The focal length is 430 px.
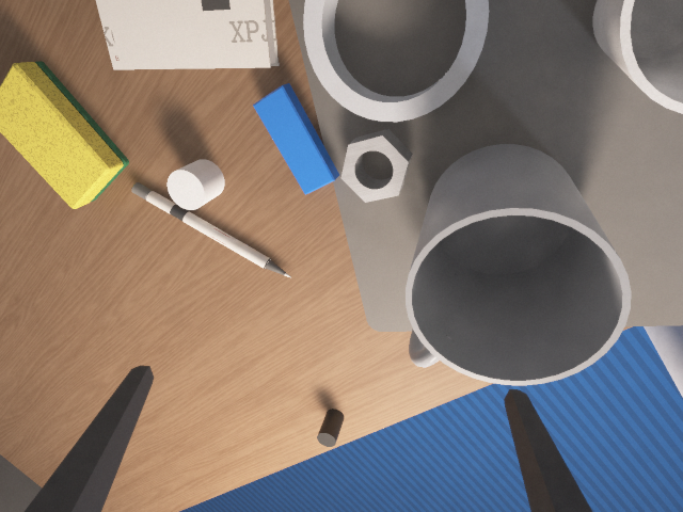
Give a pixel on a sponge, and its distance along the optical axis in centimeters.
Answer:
(57, 134), 31.6 centimeters

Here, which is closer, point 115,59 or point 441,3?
point 441,3

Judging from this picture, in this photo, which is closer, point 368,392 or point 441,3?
point 441,3

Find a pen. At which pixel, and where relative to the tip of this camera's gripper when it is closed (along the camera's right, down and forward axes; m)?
(206, 228), offset (-0.103, -0.059, 0.213)

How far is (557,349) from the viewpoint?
208 mm

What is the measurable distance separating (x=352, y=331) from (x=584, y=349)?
0.192 m

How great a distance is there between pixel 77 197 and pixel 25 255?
5.69 inches

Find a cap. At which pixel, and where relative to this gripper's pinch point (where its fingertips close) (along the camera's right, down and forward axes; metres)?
(331,428), offset (-0.006, 0.118, 0.261)

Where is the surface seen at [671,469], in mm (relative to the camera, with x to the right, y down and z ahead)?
(873, 565, 1130)

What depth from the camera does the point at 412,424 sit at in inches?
51.67

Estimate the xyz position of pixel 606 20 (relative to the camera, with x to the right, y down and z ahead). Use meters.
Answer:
(0.107, -0.095, 0.173)

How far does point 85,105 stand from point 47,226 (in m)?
0.139

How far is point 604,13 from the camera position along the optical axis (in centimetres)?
17.9

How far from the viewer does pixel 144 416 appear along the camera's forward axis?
50.0 cm

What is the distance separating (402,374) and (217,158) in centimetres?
23.0

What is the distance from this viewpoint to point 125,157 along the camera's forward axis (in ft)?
1.102

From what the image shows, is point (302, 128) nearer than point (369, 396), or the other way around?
point (302, 128)

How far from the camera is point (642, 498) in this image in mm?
1200

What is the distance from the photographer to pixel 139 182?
34.3 cm

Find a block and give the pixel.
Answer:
[296,139]

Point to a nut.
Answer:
[363, 178]

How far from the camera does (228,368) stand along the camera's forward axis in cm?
42.0

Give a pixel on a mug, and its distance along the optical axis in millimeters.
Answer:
(513, 272), 289 millimeters
